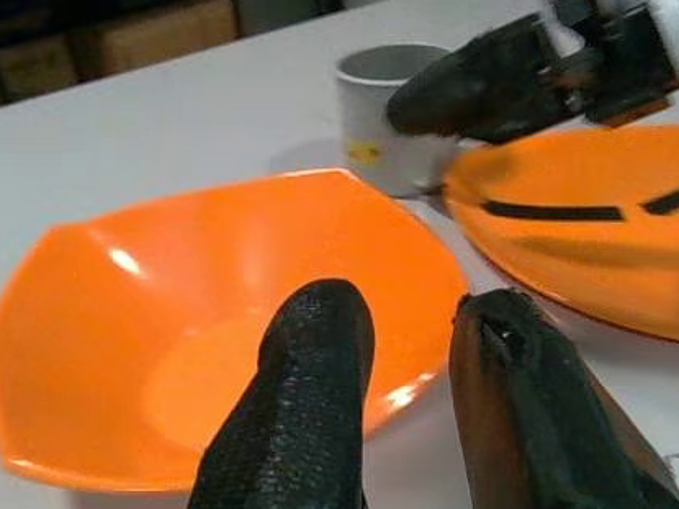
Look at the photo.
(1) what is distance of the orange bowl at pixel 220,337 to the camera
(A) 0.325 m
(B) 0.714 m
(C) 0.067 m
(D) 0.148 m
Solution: (A)
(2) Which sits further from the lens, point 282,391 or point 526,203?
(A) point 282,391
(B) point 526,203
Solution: (B)
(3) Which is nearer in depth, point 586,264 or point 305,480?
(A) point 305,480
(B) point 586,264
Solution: (A)
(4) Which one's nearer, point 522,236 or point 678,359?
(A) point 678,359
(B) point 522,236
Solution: (A)
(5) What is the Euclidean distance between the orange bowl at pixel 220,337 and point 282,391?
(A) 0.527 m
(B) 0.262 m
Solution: (B)
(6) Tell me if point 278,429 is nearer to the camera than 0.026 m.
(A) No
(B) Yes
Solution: (A)
